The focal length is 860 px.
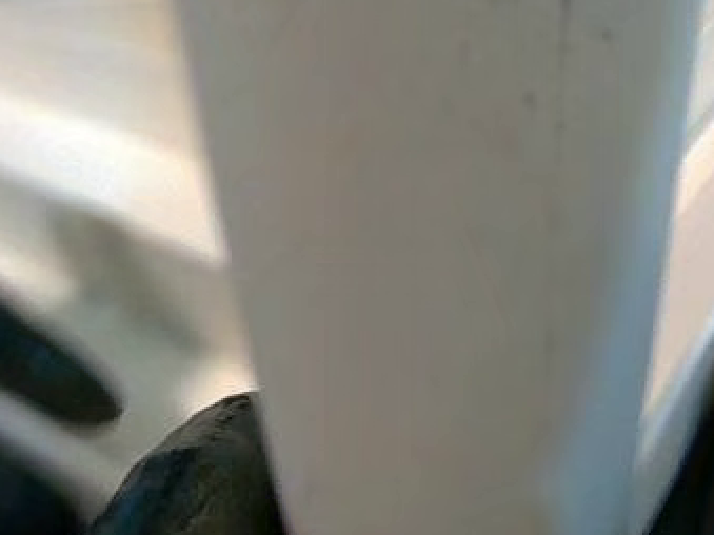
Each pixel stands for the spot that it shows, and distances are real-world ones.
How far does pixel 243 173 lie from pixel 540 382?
0.026 meters

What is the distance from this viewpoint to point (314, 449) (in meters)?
0.069

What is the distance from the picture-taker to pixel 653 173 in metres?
0.059

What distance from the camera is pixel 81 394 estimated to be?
0.555ft

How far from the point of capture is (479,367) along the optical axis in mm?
59

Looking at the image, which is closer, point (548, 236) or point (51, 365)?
point (548, 236)

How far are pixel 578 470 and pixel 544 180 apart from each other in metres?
0.025

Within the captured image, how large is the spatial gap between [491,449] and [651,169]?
0.076 feet

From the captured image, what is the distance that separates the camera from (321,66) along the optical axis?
0.177 feet

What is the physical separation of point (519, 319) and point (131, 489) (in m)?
0.034

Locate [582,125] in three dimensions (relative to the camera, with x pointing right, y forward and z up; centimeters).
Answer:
(1.4, 5.4, 0.9)

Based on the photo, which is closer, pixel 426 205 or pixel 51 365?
pixel 426 205

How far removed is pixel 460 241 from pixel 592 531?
1.21 inches

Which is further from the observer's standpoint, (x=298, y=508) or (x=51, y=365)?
(x=51, y=365)

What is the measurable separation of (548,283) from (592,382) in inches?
0.41

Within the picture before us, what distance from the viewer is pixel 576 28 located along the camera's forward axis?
0.170 ft

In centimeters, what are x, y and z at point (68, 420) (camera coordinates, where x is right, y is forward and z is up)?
(-5.5, 17.1, -2.9)

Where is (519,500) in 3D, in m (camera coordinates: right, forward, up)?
(0.013, 0.065, -0.018)

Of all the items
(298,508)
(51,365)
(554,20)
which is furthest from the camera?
(51,365)

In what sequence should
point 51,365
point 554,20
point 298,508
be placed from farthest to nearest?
point 51,365 → point 298,508 → point 554,20

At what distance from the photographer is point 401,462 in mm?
65

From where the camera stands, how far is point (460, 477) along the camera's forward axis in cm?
6.4

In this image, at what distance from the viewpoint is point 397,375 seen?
0.061 metres
